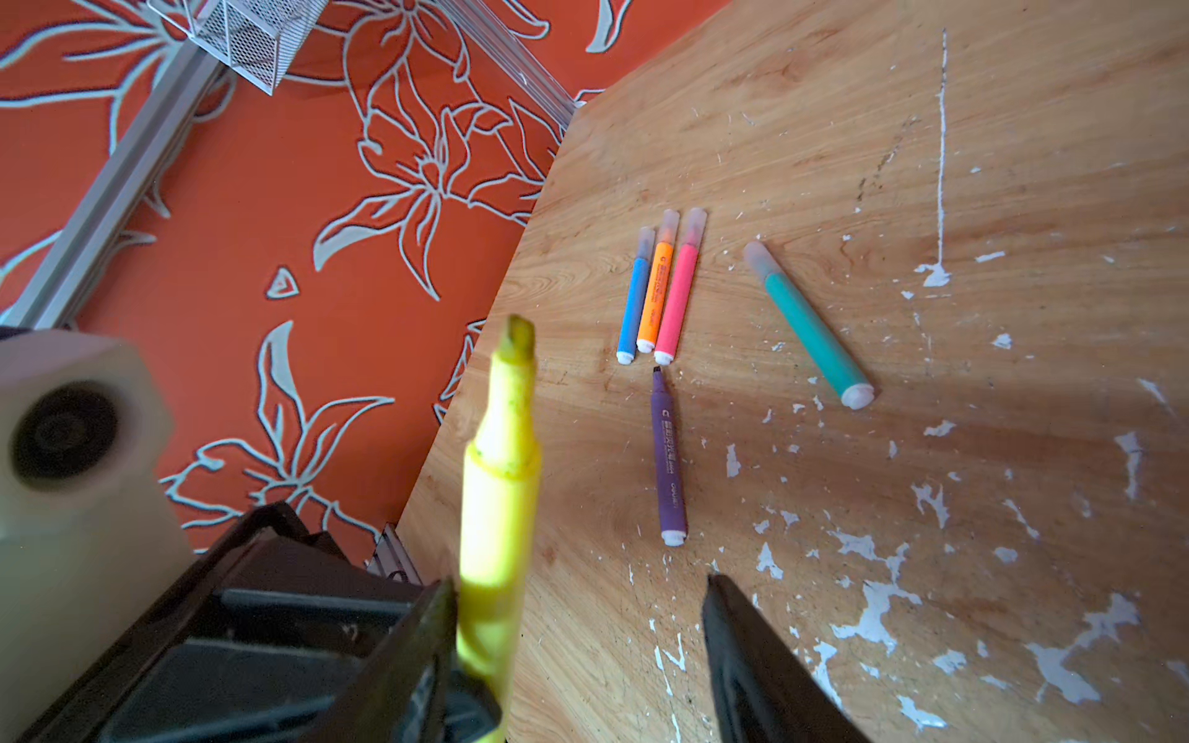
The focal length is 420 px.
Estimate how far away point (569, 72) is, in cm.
70.2
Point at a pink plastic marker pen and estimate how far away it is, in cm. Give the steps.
Location: (687, 256)
Opposite edges: (662, 364), (698, 208)
Size in pixels = sqrt((698 - 662)^2 + (364 - 208)^2) = 160 px
True size ≈ 13.5 cm
Depth = focal length * true size / size in pixels = 420 * 13.5 / 160 = 35.4 cm
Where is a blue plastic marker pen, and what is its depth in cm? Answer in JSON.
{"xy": [633, 311], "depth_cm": 37.1}
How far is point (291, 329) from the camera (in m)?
0.557
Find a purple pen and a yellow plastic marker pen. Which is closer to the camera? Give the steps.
Purple pen: pixel (670, 501), depth ≈ 26.5 cm
Yellow plastic marker pen: pixel (501, 468), depth ≈ 7.5 cm
Compare the depths: 7.5 < 26.5
Closer: yellow plastic marker pen
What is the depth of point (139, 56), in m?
0.462
